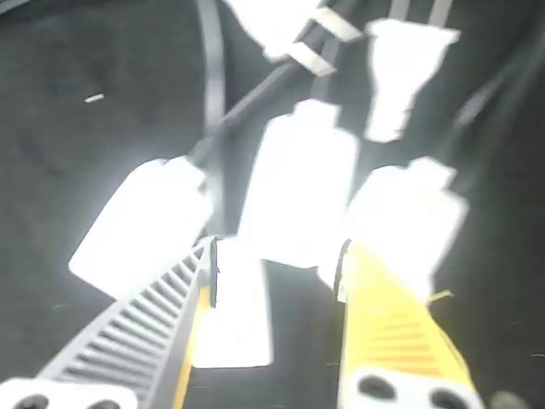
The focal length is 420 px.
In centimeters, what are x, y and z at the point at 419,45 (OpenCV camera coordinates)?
(4.7, -5.1, 13.7)

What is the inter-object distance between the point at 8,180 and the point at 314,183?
0.381 ft

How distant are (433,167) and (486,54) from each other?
39 millimetres

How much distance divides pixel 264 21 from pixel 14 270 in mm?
140

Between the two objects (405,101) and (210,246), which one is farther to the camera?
(405,101)

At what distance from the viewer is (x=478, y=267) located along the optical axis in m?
0.164

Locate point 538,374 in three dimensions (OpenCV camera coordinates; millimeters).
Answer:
(114, 73, 187)

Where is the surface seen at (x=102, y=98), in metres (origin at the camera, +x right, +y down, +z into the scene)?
(-0.059, -0.037, 0.145)

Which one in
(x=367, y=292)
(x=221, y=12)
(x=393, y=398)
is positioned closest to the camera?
(x=393, y=398)

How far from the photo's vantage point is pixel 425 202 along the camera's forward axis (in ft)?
0.464

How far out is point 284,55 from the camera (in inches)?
5.53

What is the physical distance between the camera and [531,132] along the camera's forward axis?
14.5cm

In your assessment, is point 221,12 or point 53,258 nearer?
point 221,12

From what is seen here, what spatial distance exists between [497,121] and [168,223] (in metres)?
0.119

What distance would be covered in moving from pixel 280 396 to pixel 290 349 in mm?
27

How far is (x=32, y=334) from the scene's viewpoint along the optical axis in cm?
18.3

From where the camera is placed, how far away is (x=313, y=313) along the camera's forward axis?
180 mm

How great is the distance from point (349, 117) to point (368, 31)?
28 millimetres

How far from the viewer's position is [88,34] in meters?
0.138

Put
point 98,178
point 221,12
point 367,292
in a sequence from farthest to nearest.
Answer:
point 98,178 → point 221,12 → point 367,292

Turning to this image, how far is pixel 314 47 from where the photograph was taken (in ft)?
0.457

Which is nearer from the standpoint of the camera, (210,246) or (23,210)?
(210,246)

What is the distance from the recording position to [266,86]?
14.4cm
